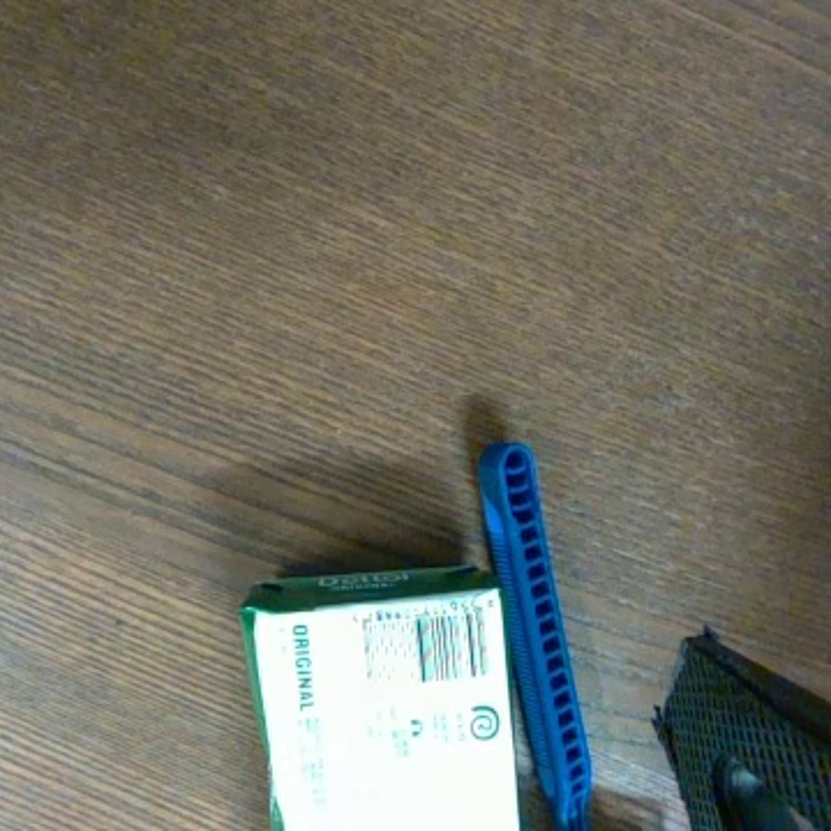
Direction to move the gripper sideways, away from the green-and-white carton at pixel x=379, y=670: left.
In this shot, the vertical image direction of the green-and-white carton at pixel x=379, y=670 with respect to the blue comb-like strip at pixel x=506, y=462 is down.
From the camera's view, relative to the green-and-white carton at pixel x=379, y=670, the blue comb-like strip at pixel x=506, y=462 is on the right.
